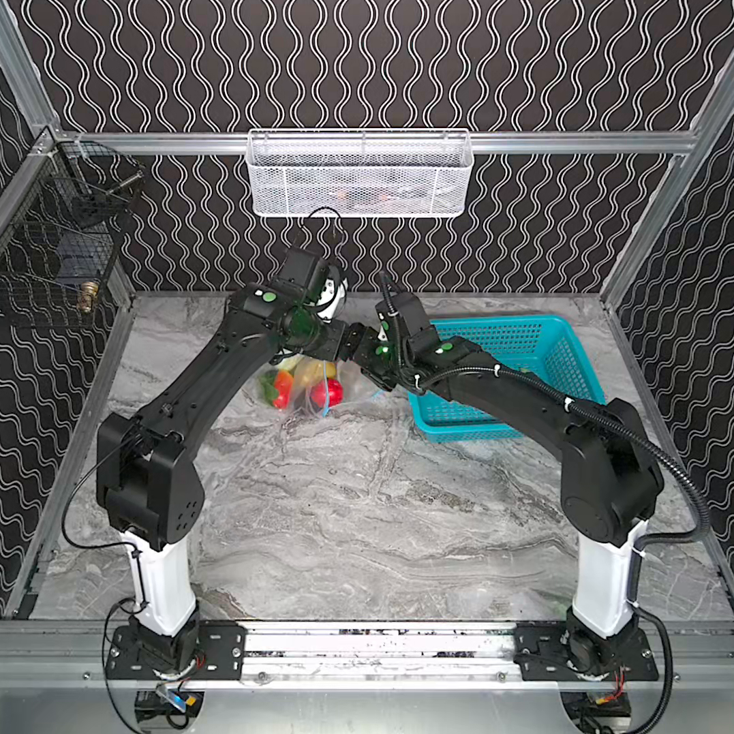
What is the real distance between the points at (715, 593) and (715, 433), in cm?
27.2
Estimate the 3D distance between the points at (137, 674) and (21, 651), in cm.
19.4
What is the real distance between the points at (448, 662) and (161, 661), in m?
0.410
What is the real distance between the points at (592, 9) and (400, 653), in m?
1.049
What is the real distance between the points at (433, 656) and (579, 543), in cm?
33.0
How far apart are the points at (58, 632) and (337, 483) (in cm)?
49.6
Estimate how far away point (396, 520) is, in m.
0.892
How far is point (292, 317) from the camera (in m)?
0.618
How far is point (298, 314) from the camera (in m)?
0.623
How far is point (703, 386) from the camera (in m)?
0.935
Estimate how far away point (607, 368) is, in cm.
111.0
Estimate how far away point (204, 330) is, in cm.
115.8
